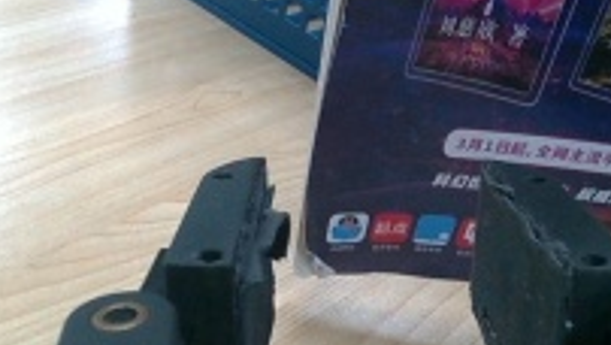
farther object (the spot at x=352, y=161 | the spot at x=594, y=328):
the spot at x=352, y=161
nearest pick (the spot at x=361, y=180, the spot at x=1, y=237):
the spot at x=361, y=180
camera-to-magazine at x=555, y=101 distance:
19.5cm
